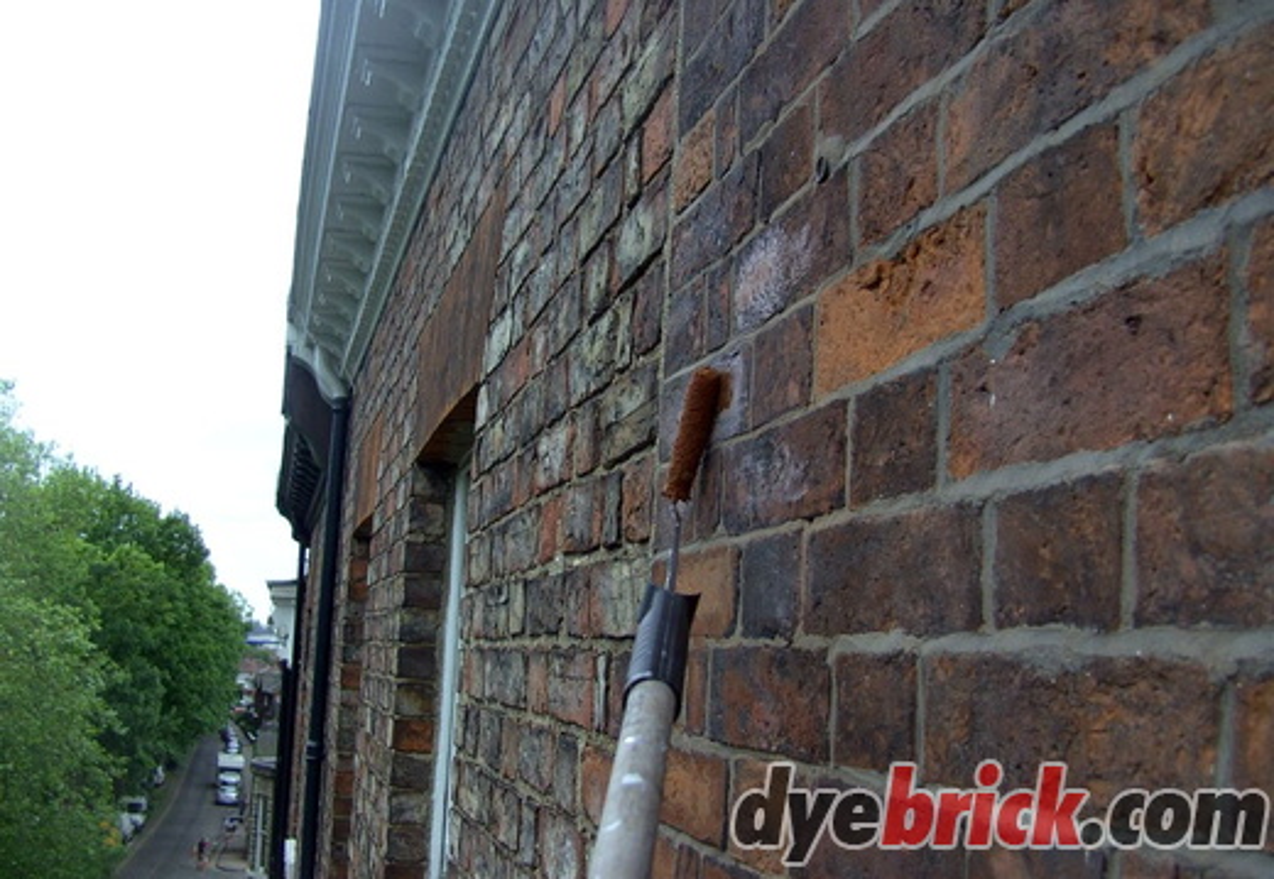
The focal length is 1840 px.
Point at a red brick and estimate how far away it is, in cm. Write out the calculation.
Position in the image: (1071, 721)
Edge pixels: (927, 711), (1216, 728)
Size in the image = √((1216 − 927)² + (728 − 711)²) = 289 px
Physical size ≈ 17.0 cm
Distance from the camera = focal length × physical size / size in the image = 1840 × 17.0 / 289 = 108.2 cm
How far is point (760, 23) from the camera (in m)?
1.16
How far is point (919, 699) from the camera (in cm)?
110.2
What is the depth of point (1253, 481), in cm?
106.5
